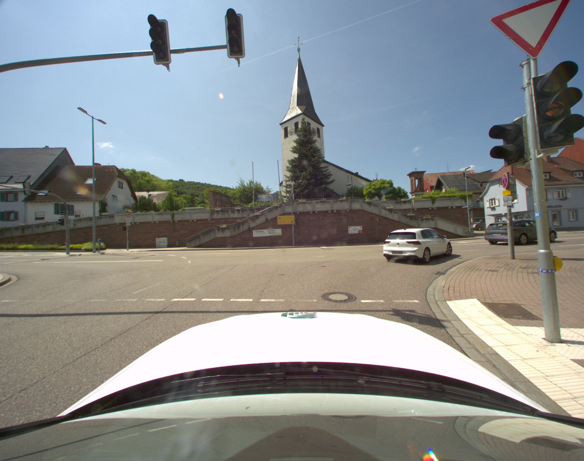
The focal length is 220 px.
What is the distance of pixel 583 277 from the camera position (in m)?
5.26

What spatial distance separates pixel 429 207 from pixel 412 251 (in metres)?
24.3

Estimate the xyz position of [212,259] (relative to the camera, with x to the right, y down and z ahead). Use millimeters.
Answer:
(-4921, 1776, 12889)

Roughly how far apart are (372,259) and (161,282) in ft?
28.8

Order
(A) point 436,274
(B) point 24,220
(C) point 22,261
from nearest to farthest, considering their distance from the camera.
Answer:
(A) point 436,274, (C) point 22,261, (B) point 24,220

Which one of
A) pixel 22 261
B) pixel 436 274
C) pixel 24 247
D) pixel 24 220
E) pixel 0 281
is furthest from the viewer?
pixel 24 220

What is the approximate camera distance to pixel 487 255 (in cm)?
1036

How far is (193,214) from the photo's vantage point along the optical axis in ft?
96.3

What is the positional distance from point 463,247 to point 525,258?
18.5ft

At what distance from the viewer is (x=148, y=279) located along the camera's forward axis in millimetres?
7509

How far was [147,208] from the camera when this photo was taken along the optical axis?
120 ft

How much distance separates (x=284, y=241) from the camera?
26.3 meters

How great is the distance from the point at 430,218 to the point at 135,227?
3784 cm

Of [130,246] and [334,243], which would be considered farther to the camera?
[130,246]

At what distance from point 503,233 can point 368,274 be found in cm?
1300

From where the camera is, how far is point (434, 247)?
9514 millimetres

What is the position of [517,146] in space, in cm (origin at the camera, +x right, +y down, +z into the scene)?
(305, -112, 302)

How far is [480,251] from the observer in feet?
38.1

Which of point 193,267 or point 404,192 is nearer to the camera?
point 193,267

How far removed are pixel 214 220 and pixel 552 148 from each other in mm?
30488

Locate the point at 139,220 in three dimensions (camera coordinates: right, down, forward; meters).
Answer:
(-20.79, -1.15, 28.95)

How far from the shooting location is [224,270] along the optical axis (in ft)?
28.8
